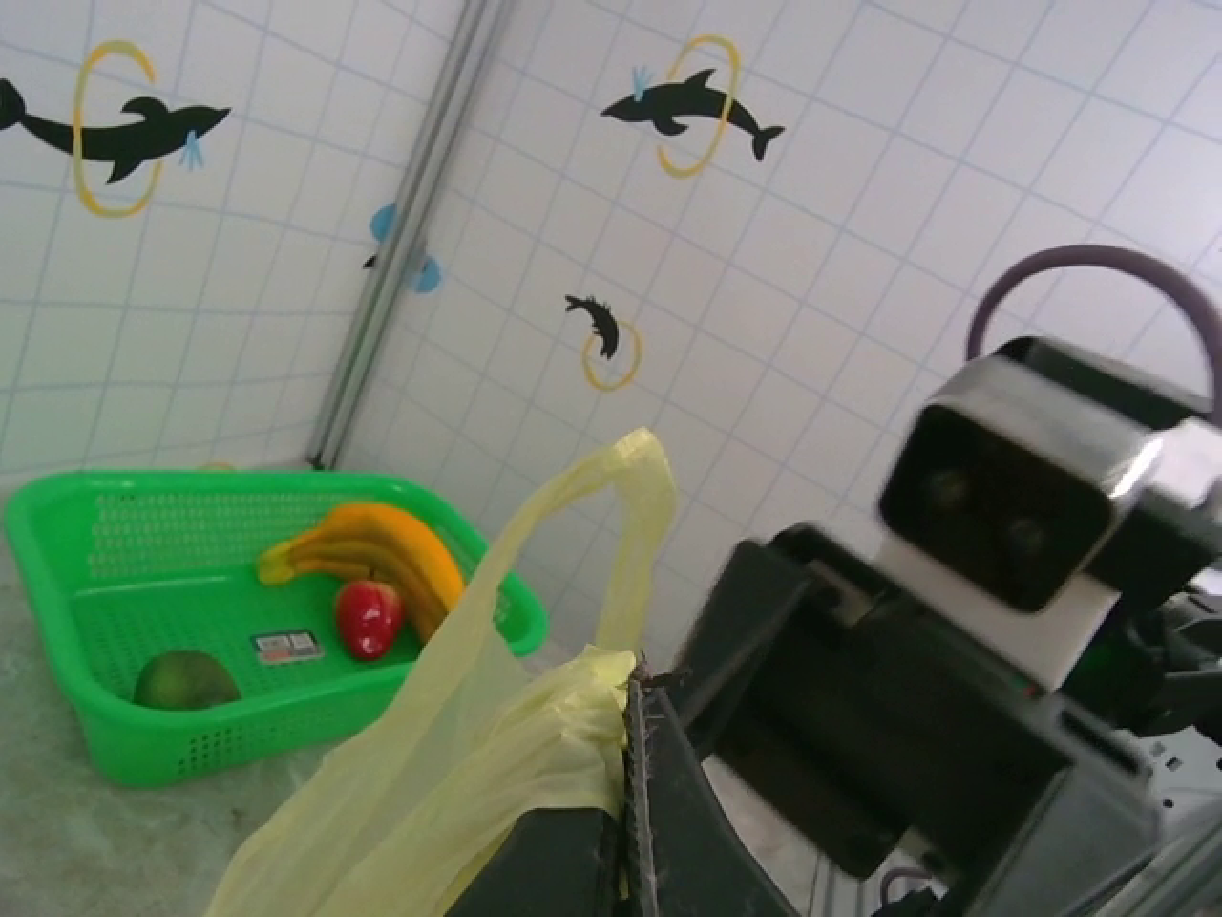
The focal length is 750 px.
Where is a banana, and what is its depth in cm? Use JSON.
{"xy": [363, 539], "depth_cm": 69.7}
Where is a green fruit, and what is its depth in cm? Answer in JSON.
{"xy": [184, 679], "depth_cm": 48.7}
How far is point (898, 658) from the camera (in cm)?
17.5
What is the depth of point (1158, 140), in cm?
62.8
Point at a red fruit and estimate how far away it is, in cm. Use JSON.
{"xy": [371, 616], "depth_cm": 65.3}
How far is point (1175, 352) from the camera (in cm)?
65.0
